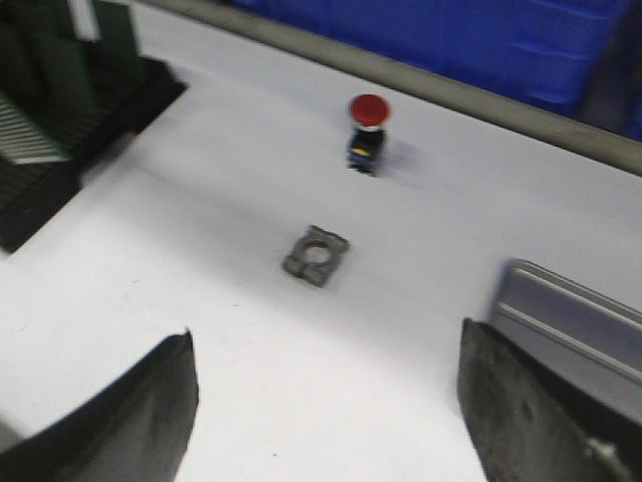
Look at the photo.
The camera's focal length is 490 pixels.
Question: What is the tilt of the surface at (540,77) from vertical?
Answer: 9 degrees

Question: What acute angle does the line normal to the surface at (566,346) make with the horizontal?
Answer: 89 degrees

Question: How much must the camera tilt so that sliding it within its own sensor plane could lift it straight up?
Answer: 58 degrees

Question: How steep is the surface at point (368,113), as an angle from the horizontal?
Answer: 8 degrees

